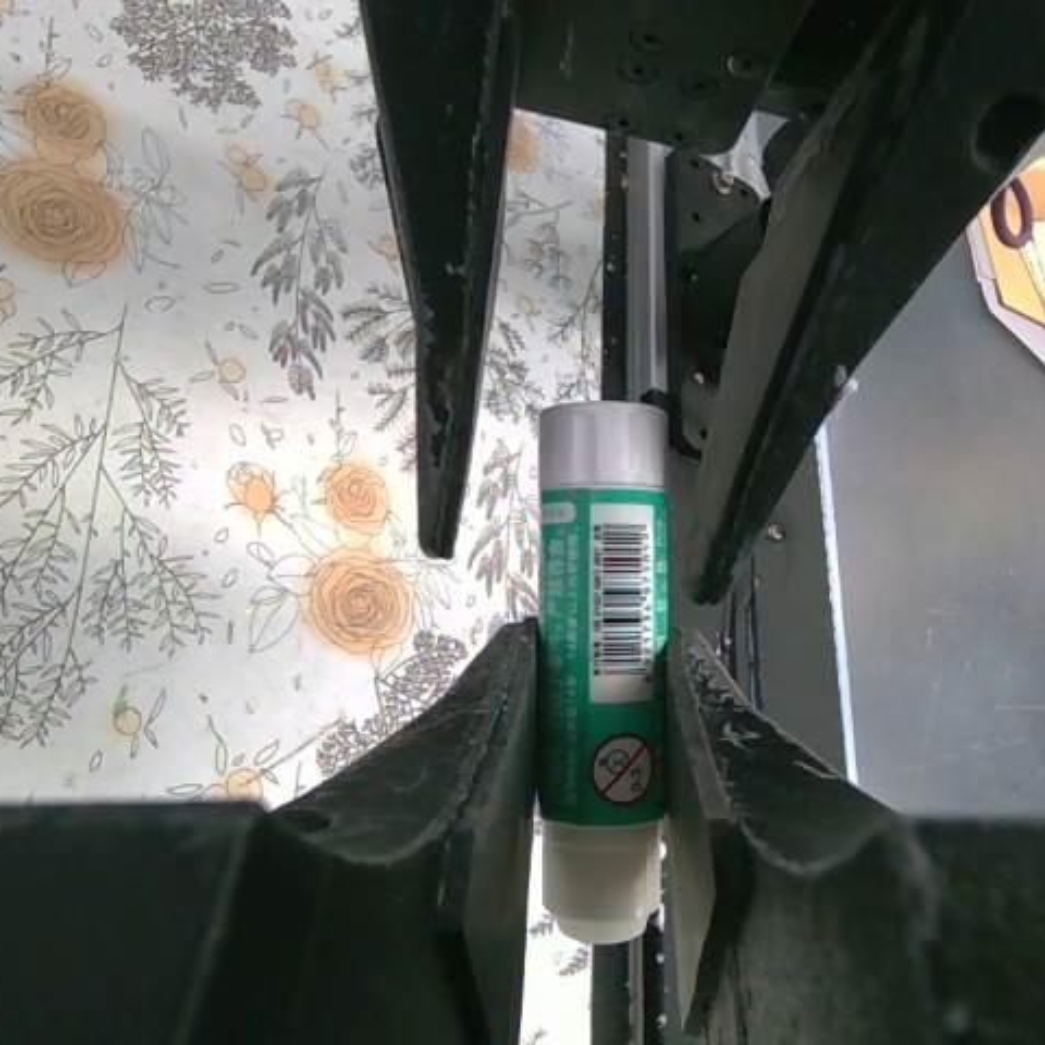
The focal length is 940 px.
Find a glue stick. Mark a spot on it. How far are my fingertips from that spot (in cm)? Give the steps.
Where the fingertips would meet: pixel (602, 650), depth ≈ 14.9 cm
Glue stick: pixel (601, 436), depth ≈ 13.3 cm
Ahead = object depth - fingertip depth = 13.3 - 14.9 = -1.6 cm
Right of the fingertips ≈ 0.0 cm
Down from the fingertips ≈ -3.2 cm
Straight-line distance = sqrt(ahead^2 + right^2 + down^2) = sqrt((-1.6)^2 + 0.0^2 + (-3.2)^2) = 3.6 cm
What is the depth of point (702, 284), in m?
0.501
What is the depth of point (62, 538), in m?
0.296
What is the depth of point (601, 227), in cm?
49.8
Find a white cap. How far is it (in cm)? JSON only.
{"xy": [601, 861], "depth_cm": 13.1}
